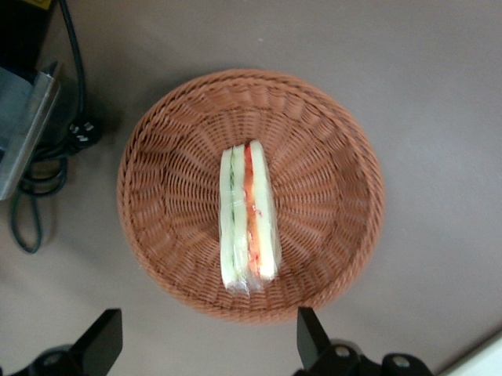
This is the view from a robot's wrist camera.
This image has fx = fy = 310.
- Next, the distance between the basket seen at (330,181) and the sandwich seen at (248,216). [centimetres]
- The distance from the basket seen at (330,181) to the sandwich seen at (248,216) is 11.7 centimetres.
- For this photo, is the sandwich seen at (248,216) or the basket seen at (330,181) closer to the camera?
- When the sandwich seen at (248,216) and the basket seen at (330,181) are compared by distance to the camera, the closer is the sandwich.
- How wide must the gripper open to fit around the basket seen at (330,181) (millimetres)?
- The real-world width of the basket seen at (330,181) is close to 283 millimetres.
